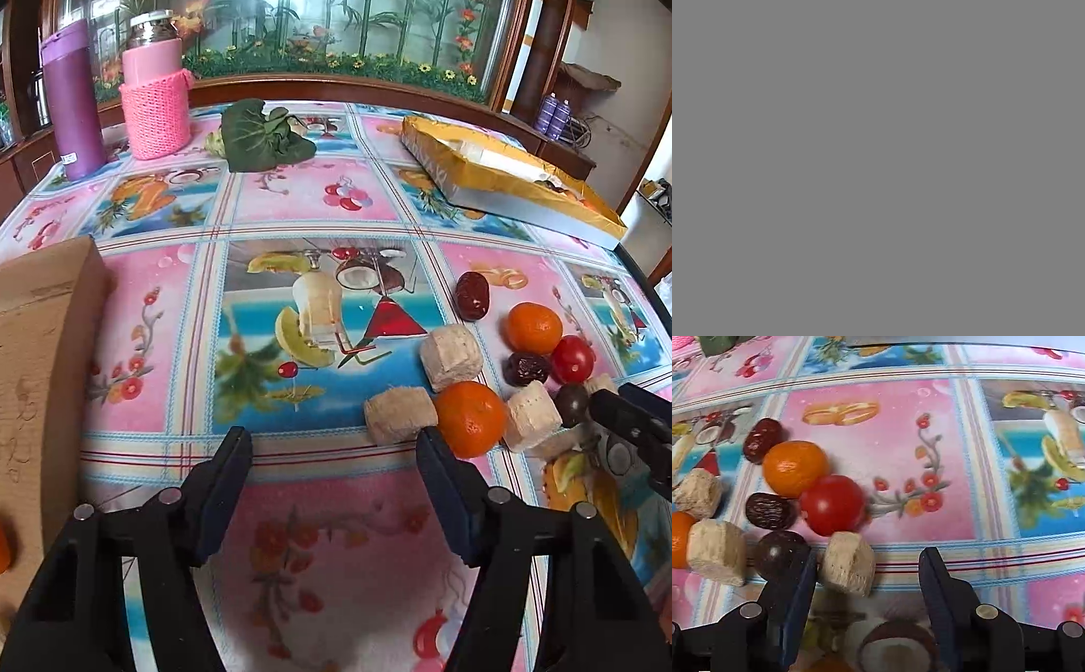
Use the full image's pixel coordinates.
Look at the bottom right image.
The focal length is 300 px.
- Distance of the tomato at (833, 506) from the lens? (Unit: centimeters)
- Somewhere near 13.2 cm.
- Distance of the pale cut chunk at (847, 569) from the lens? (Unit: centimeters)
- Somewhere near 11.9 cm.
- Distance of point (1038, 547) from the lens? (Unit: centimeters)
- Somewhere near 13.0 cm.
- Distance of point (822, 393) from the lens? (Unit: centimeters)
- Somewhere near 21.1 cm.
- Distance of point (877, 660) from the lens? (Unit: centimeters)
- Somewhere near 11.5 cm.
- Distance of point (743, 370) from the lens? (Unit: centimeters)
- Somewhere near 25.3 cm.
